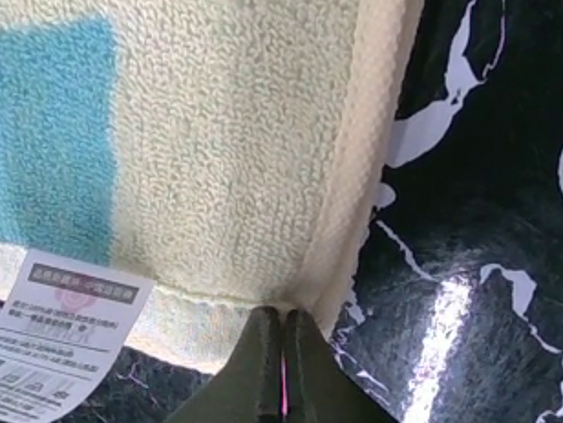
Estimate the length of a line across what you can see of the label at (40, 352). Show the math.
Real size ≈ 3.0 cm
Edges: (3, 307), (80, 401)
Size in pixels = √((80 − 3)² + (401 − 307)²) = 122 px
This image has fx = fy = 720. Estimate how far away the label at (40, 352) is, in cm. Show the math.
Distance = focal length × real size / size in pixels = 720 × 3.0 / 122 = 17.7 cm
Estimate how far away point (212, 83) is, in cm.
12.1
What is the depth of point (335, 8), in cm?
10.7
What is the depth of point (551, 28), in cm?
10.2
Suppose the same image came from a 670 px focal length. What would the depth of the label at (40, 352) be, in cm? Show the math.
Distance = focal length × real size / size in pixels = 670 × 3.0 / 122 = 16.5 cm
